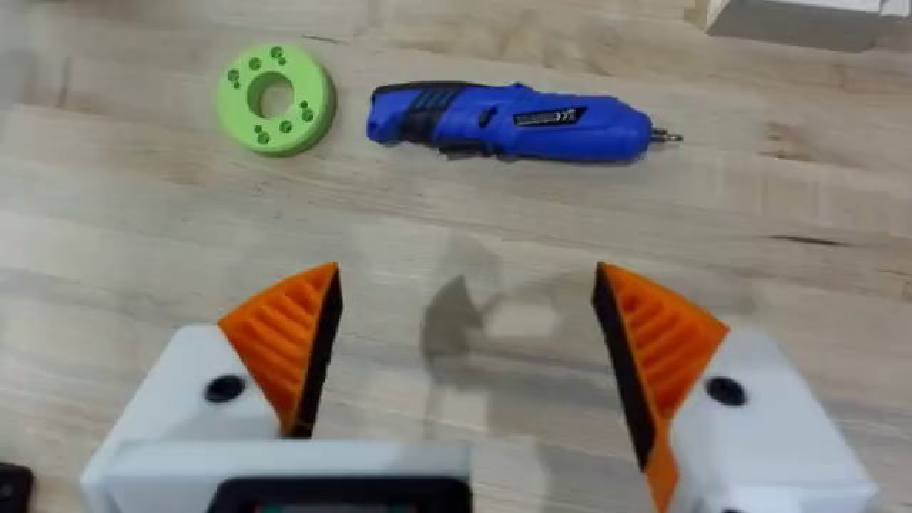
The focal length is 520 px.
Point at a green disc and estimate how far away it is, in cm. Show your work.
Location: (277, 136)
Edges: (217, 99), (334, 99)
Apparent span = 334 − 217 = 117 px
Physical span ≈ 9.2 cm
Depth = focal length × physical span / apparent span = 520 × 9.2 / 117 = 40.9 cm
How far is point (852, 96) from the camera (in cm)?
38.5
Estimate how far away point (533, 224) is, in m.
0.40
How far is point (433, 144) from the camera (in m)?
0.39
